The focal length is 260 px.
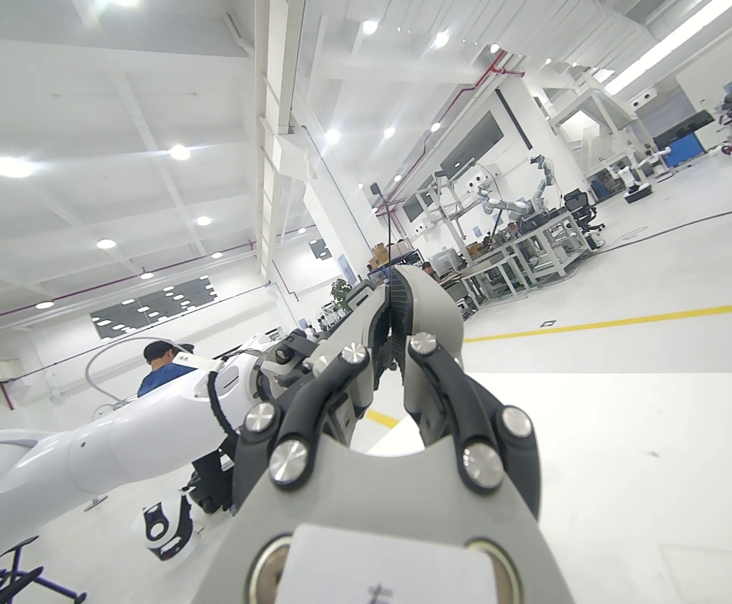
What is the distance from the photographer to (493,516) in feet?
0.167

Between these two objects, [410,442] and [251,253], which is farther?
[251,253]

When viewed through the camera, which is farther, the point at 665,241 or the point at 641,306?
the point at 665,241

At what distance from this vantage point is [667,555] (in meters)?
0.225

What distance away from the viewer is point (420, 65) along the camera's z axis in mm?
4123

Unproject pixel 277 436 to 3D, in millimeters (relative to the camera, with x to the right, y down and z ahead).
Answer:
(-30, 41, 69)

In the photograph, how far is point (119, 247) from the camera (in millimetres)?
4972

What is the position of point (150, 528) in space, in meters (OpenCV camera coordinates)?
(-1.611, 1.665, 1.713)

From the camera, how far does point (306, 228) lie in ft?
21.590

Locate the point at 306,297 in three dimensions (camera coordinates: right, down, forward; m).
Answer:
(-2.047, 0.377, 6.432)

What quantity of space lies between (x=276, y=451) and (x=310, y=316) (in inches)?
261.65

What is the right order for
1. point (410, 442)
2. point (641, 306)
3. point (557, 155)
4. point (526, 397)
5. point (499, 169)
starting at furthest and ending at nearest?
point (499, 169), point (557, 155), point (641, 306), point (410, 442), point (526, 397)

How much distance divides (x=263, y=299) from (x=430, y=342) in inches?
283.68

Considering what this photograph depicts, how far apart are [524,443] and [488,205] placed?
402.6 cm

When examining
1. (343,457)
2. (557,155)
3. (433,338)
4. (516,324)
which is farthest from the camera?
(557,155)

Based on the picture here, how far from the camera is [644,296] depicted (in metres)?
2.051

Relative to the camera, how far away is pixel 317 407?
0.072m

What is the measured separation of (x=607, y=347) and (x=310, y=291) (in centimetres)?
589.4

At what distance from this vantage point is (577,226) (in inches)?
156.50

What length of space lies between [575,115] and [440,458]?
720.6cm

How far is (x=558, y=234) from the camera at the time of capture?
4132 mm

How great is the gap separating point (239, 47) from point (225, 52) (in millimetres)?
206

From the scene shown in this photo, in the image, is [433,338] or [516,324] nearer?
[433,338]
